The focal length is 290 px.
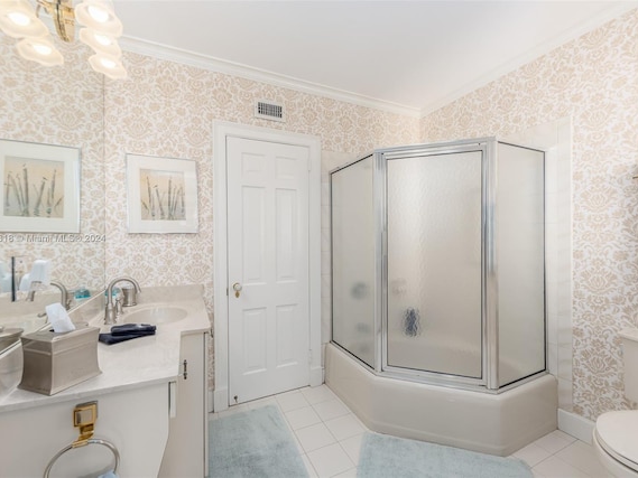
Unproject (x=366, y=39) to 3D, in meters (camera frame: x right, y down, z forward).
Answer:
(0.31, -1.32, 1.91)

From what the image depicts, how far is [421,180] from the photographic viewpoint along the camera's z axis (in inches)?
76.0

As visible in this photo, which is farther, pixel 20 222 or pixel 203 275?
pixel 203 275

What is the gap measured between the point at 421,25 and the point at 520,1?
1.72 ft

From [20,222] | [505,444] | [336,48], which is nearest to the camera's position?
[20,222]

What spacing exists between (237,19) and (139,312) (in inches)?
73.9

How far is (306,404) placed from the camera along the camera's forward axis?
223 centimetres

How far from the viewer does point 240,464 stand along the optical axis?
164 cm

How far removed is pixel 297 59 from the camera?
7.01 ft

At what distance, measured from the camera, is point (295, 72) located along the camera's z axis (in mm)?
2292

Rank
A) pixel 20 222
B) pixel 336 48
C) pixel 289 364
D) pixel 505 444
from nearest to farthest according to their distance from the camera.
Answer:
1. pixel 20 222
2. pixel 505 444
3. pixel 336 48
4. pixel 289 364

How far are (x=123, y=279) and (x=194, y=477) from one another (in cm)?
112

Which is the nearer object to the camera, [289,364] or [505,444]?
[505,444]

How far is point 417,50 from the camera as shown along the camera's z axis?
2.02 meters

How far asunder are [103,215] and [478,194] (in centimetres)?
233

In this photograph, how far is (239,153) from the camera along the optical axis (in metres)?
2.23

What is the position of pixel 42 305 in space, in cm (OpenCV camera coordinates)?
(-110, 26, 115)

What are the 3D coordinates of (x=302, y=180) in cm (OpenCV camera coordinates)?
(-14, -49, 245)

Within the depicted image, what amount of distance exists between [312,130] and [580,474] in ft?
9.26

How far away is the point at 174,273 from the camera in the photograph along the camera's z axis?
2.05 m

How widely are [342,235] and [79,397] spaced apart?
189 centimetres

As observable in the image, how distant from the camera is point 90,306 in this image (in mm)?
1599
